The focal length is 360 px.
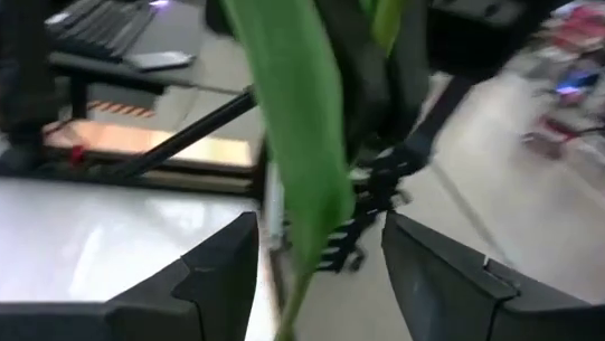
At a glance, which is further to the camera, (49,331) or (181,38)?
(181,38)

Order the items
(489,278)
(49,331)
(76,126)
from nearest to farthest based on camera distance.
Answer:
(49,331), (489,278), (76,126)

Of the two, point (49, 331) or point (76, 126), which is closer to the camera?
point (49, 331)

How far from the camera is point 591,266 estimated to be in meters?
2.70

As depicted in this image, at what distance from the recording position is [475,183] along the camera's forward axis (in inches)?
125.44

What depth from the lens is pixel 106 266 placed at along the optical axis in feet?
1.52

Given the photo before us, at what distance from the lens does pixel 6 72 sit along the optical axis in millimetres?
421

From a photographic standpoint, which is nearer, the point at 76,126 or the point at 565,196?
the point at 76,126

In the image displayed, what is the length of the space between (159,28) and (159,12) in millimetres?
123

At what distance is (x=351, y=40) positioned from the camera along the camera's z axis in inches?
2.81

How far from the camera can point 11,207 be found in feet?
1.60

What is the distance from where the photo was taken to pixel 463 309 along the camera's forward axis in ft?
0.22

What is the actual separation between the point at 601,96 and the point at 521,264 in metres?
3.16

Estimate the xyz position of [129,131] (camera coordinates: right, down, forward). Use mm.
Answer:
(-333, -75, 679)

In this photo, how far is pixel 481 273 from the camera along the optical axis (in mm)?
69

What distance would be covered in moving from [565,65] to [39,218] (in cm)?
569.9

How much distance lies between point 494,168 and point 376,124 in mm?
3960

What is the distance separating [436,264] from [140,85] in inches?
33.25

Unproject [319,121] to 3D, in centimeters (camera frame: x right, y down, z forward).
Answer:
(0.3, -1.0, 7.4)

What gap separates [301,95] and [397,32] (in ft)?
0.08

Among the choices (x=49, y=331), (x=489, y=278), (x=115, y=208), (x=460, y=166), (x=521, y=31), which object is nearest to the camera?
(x=49, y=331)

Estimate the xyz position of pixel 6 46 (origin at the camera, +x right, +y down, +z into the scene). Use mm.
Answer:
(-345, -144, 402)

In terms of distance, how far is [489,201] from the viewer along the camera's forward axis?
2995mm
